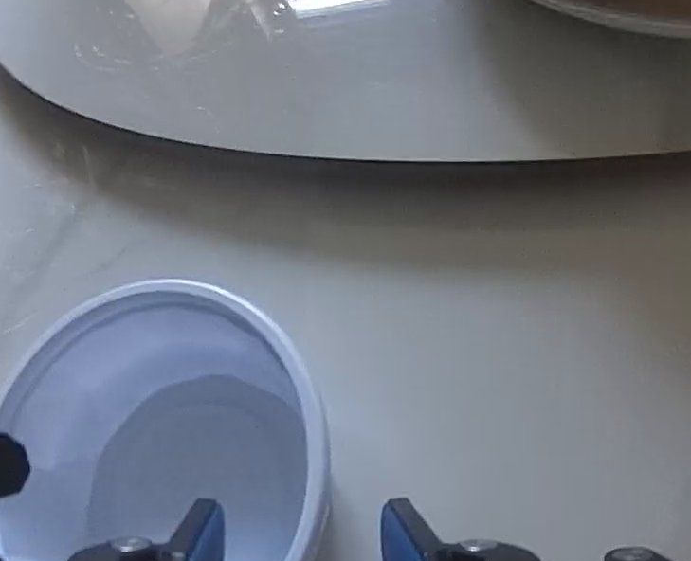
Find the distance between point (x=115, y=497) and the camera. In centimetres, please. roughly 19.9 centimetres
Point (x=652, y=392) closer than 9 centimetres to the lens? no
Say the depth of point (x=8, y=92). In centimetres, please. roughly 37.2 centimetres
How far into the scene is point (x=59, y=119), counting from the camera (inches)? roughly 13.4 inches
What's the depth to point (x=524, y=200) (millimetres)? roughly 236 millimetres
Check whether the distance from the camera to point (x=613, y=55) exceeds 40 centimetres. no
